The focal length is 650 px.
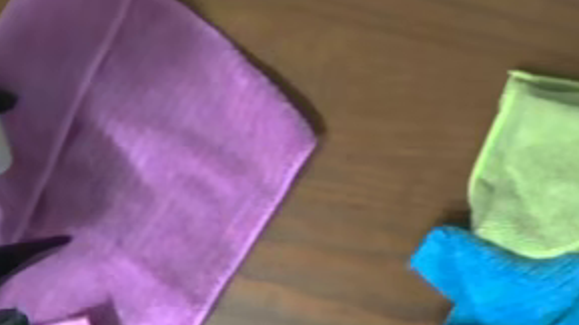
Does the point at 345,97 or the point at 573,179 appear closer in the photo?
the point at 573,179

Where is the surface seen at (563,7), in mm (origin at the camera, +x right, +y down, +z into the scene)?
(181, -102, 409)

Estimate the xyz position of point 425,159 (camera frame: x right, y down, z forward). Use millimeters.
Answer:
(87, -2, 411)

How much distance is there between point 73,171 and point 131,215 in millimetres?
49

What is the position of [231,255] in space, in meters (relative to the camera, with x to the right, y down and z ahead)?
(-0.035, 0.058, 0.417)

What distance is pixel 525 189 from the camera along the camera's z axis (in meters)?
0.373

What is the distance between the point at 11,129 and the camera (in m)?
0.442

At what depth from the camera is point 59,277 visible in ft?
1.410

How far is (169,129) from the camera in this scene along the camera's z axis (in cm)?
43.0

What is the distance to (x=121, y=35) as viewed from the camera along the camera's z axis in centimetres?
44.0

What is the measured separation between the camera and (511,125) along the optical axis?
38.1 cm

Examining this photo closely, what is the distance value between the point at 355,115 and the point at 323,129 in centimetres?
2.3

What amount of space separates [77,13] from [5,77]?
0.209 ft

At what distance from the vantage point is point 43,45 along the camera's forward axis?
0.443 metres

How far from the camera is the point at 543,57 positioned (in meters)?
0.407

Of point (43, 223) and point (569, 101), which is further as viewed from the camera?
point (43, 223)

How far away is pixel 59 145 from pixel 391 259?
22.8cm

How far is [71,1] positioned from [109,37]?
3.7cm

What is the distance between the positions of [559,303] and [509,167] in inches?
3.27

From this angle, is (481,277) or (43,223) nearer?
(481,277)

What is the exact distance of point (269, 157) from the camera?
0.419 metres
